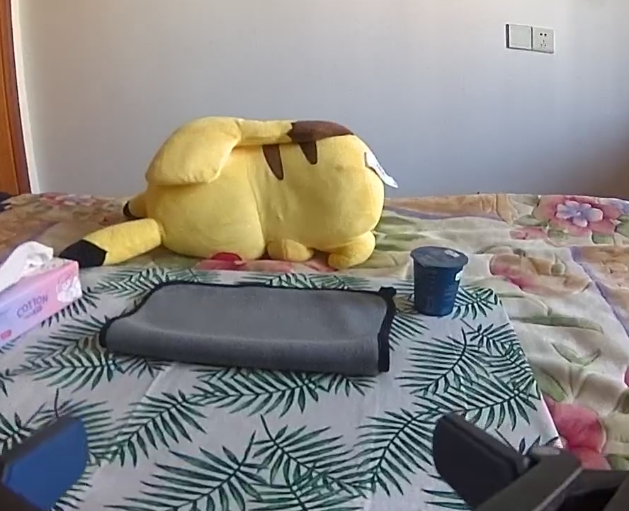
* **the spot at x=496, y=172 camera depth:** 68.3 in
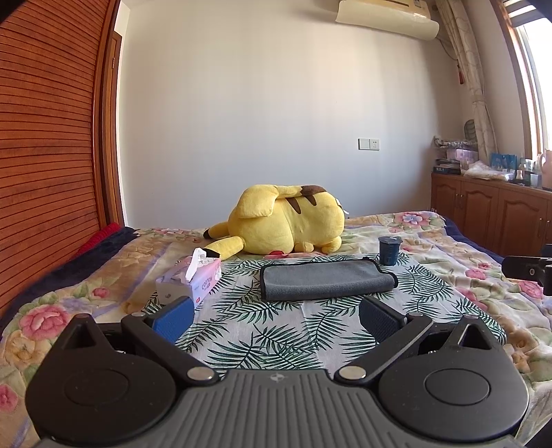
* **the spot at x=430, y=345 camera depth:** 3.2 in
